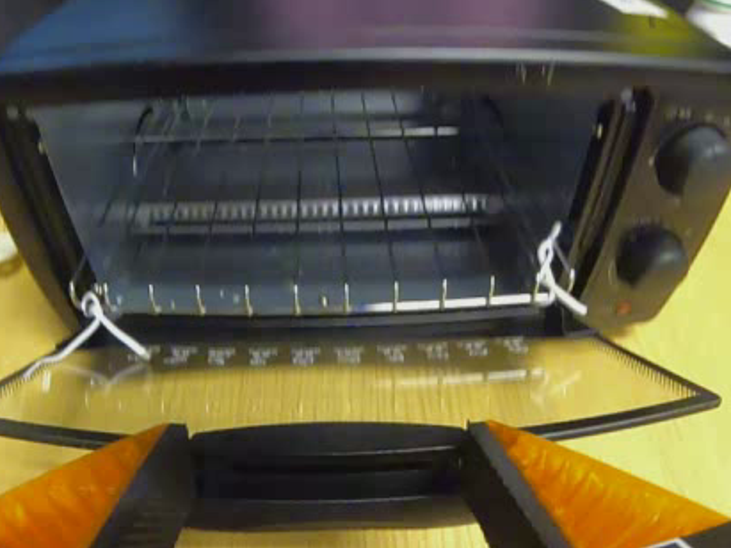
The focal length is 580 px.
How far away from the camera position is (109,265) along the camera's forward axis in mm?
291

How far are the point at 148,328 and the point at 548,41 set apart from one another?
24.4cm

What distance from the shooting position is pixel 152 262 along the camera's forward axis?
321mm

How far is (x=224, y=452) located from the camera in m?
0.148

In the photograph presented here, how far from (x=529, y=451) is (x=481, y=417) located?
16.0cm

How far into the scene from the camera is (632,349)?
324mm

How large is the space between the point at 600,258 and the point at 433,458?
16.4 centimetres

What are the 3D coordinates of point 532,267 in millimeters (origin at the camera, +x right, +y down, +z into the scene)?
(88, -2, 298)

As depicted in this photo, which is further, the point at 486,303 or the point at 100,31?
the point at 486,303

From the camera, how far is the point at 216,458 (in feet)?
0.488

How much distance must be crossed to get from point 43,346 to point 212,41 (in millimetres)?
232

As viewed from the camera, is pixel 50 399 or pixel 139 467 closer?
pixel 139 467

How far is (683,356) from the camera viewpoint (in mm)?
316

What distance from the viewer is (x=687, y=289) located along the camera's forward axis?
14.07 inches

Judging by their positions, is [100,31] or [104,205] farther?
[104,205]

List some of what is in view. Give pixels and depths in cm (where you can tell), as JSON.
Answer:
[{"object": "black toaster oven", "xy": [354, 47], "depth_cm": 18.1}, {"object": "white bottle", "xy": [714, 8], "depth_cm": 34.2}, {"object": "wire rack", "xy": [301, 214]}]

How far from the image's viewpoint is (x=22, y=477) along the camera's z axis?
0.239 meters

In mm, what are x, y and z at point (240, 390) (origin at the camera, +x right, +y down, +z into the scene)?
(-63, 71, 293)
